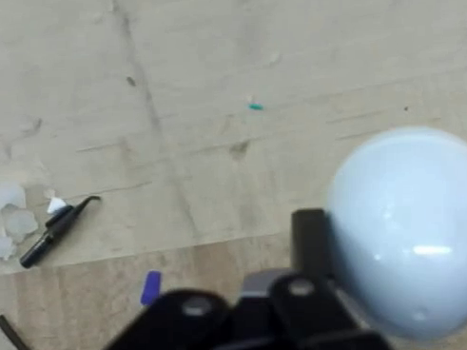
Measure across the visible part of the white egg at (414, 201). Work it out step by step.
Physical size ≈ 5.0 cm
Opposite edges: (401, 127), (440, 337)
Apparent size = √((440 − 401)² + (337 − 127)²) = 214 px
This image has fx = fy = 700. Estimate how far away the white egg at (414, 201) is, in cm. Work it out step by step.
Depth = focal length × physical size ÷ apparent size = 700 × 5.0 ÷ 214 = 16.4 cm
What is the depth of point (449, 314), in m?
0.153
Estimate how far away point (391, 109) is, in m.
0.244
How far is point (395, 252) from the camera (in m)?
0.151
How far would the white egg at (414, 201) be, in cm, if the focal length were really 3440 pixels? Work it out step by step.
Depth = focal length × physical size ÷ apparent size = 3440 × 5.0 ÷ 214 = 80.4 cm
